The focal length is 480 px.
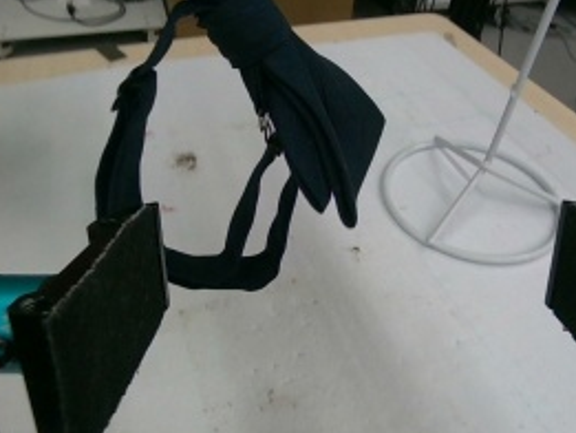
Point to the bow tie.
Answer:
(303,87)

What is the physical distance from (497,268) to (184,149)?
0.849 feet

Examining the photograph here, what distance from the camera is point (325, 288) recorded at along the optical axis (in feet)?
0.988

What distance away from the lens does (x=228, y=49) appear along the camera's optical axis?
0.123 metres

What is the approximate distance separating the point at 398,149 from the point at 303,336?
20.4 centimetres

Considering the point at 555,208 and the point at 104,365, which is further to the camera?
the point at 555,208

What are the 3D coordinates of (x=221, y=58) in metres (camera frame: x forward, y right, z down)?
(0.522, -0.071, -0.172)

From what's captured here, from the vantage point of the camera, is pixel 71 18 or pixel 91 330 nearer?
pixel 91 330

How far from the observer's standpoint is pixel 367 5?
2316mm

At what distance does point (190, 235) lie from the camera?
1.090 feet

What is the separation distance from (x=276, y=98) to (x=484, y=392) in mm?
210

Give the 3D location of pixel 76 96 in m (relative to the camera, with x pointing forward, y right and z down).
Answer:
(0.462, -0.201, -0.115)

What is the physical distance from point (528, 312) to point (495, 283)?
26mm

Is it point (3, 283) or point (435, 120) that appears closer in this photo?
point (3, 283)

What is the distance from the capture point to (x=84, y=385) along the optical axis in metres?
0.067

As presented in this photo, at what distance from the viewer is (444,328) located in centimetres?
28.1

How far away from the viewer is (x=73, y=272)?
6.8 centimetres

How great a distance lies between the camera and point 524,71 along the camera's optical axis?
0.296 m
